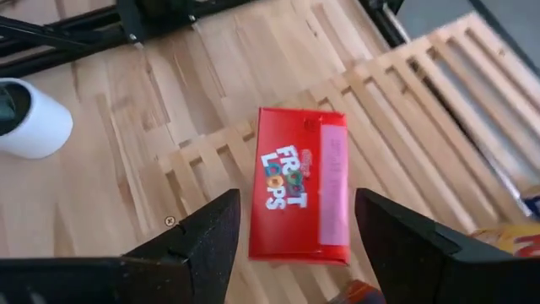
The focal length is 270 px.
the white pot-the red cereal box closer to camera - the red cereal box
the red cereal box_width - 4.0 centimeters
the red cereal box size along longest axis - 6.7 centimeters
